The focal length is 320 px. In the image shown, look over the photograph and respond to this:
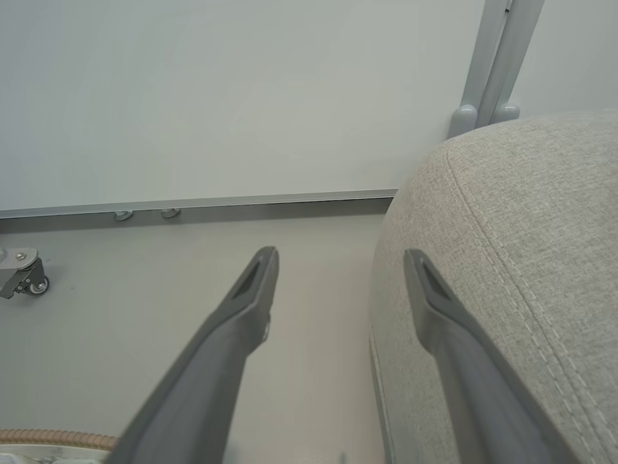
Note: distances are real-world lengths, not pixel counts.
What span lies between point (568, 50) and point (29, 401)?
0.896 metres

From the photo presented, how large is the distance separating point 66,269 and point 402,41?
2.268 feet

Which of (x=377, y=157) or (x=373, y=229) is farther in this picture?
(x=373, y=229)

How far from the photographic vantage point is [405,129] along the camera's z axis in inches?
19.46

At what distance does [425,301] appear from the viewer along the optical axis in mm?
82

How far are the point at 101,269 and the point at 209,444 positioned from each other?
2.138 ft

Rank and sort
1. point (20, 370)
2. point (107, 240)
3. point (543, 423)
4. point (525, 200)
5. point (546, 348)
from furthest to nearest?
point (107, 240), point (20, 370), point (525, 200), point (546, 348), point (543, 423)

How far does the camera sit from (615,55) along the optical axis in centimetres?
40.5

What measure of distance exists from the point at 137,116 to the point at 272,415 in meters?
0.466

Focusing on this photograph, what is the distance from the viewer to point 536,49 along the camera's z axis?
0.408m

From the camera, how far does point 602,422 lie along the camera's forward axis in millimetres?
99

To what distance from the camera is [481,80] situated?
1.447 feet

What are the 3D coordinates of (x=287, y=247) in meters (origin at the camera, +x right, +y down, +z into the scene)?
(-0.040, 0.030, 0.600)

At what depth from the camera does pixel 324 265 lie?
564 millimetres

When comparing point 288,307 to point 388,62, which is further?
point 288,307

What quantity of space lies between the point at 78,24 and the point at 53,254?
1.457ft

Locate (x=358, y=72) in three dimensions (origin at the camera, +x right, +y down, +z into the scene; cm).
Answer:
(6.9, -22.3, 43.7)

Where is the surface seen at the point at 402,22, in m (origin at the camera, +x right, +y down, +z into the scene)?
(0.120, -0.269, 0.393)

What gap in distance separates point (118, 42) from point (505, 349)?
52.7cm

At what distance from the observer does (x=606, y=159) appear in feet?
0.539

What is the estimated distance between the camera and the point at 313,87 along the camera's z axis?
0.453 metres

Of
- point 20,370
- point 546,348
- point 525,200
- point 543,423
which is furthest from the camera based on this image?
point 20,370

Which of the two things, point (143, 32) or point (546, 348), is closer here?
point (546, 348)
